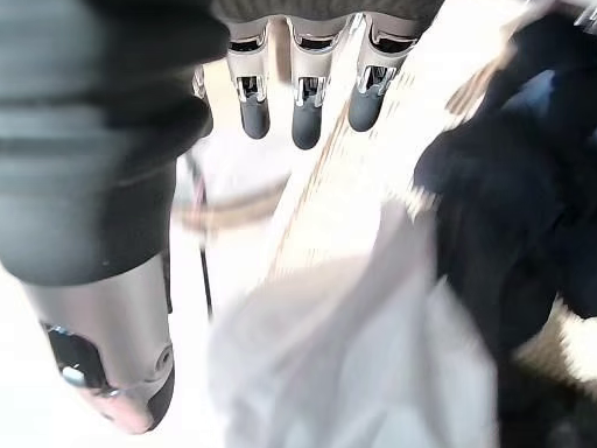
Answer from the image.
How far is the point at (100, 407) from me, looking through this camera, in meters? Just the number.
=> 0.090
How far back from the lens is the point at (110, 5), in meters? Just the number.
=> 0.044
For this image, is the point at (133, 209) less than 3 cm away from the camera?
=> nope
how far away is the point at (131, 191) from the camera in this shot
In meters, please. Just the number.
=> 0.060
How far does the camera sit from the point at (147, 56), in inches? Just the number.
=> 2.0
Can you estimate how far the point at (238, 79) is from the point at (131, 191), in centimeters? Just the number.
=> 11.6
